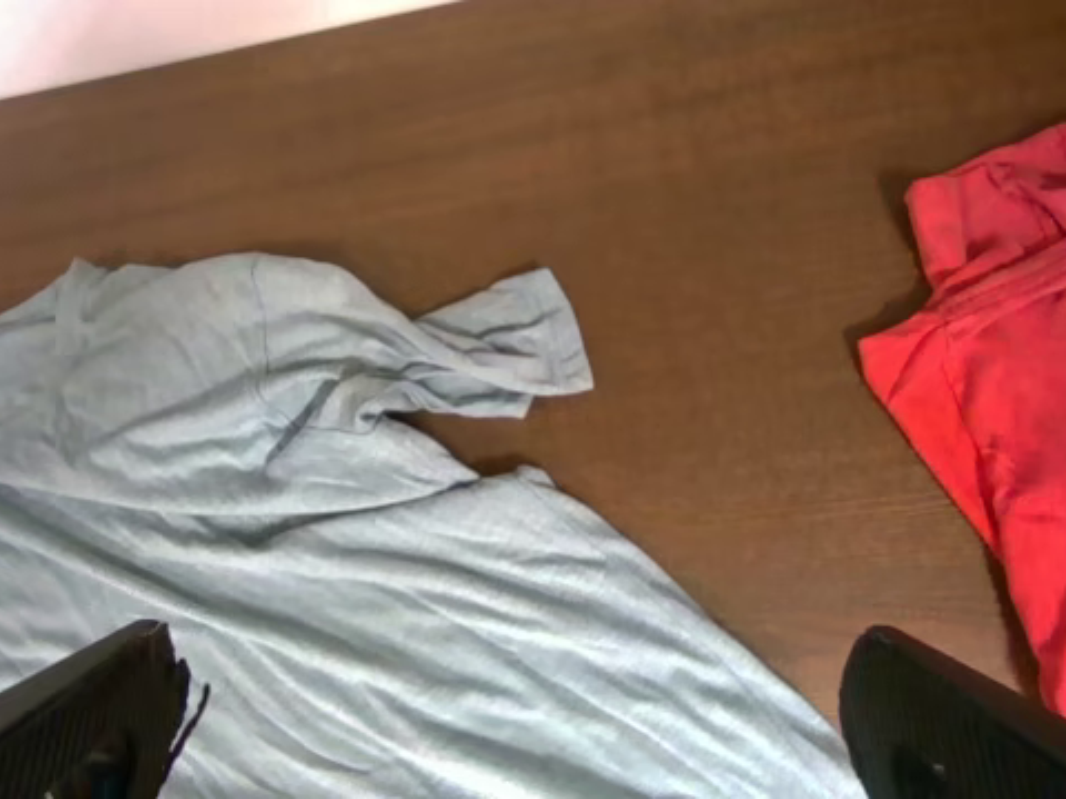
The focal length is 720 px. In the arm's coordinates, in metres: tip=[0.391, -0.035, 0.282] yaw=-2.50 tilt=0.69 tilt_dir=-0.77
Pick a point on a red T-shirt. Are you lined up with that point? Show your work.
Red T-shirt: at (1047, 378)
Spot straight below the gripper: (585, 602)
Gap right in the image: about 0.230 m
Gap up in the image: about 0.110 m
Image right, in the arm's axes = (cos(yaw), sin(yaw)) = (cos(-2.50), sin(-2.50)) = (-0.801, -0.598)
Image up, in the arm's axes = (-sin(yaw), cos(yaw)) = (0.598, -0.801)
Move = gap right * image right + gap up * image up = 0.230 * (-0.801, -0.598) + 0.110 * (0.598, -0.801) = (-0.118, -0.226) m
Goal = tip + move = (0.391, -0.035) + (-0.118, -0.226) = (0.273, -0.261) m
Length of the move = sqrt((-0.118)^2 + (-0.226)^2) = 0.255 m
Lined up (within 0.02 m)? 0.255 >= 0.02, so no
